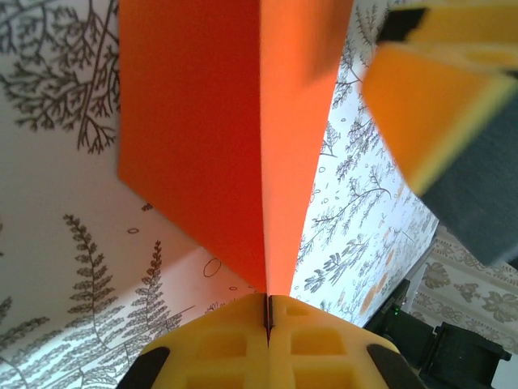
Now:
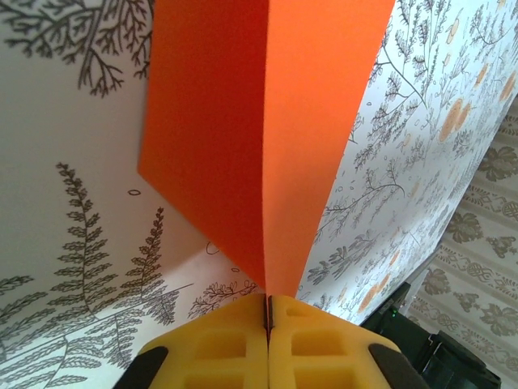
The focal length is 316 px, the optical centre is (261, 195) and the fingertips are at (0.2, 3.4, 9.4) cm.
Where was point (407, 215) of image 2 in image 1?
[396, 215]
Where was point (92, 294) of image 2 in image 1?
[102, 327]
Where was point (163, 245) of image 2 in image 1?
[163, 274]
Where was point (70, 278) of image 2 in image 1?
[82, 314]
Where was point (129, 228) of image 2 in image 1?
[131, 262]
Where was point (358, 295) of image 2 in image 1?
[358, 297]
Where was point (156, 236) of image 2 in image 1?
[156, 267]
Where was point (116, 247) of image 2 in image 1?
[121, 282]
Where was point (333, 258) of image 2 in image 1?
[327, 266]
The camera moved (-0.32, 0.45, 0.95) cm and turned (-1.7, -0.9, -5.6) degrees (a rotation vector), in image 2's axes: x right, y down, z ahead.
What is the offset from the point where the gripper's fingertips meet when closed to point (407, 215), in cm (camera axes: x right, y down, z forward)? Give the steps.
Match in image 1: (396, 215)
Lens distortion: small
Without the rotation = (396, 215) rotated by (1.7, 0.9, 5.6) degrees = (399, 219)
Shift in x = 399 - 407 = -8 px, too small to triangulate
Depth by eye ≈ 31.6 cm
Right of the camera = (x - centre x) · depth / focal length = (407 - 261) · 31.6 / 316 = 14.6 cm
Down from the camera = (y - centre y) · depth / focal length = (215 - 195) · 31.6 / 316 = 2.0 cm
Offset = (right, down, depth) - fingertips = (14.6, 2.0, 31.6) - (0.2, 3.4, 9.4) = (14.4, -1.4, 22.2) cm
Between the fingers? no
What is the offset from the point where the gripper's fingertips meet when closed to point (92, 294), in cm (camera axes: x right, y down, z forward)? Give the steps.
Match in image 1: (102, 327)
Lens distortion: small
Without the rotation = (102, 327) rotated by (1.7, 0.9, 5.6) degrees = (98, 300)
Shift in x = 98 - 92 = 6 px, too small to triangulate
Depth by eye ≈ 8.3 cm
Right of the camera = (x - centre x) · depth / focal length = (92 - 261) · 8.3 / 316 = -4.4 cm
Down from the camera = (y - centre y) · depth / focal length = (294 - 195) · 8.3 / 316 = 2.6 cm
Offset = (right, down, depth) - fingertips = (-4.4, 2.6, 8.3) - (0.2, 3.4, 9.4) = (-4.6, -0.8, -1.1) cm
Between the fingers? maybe
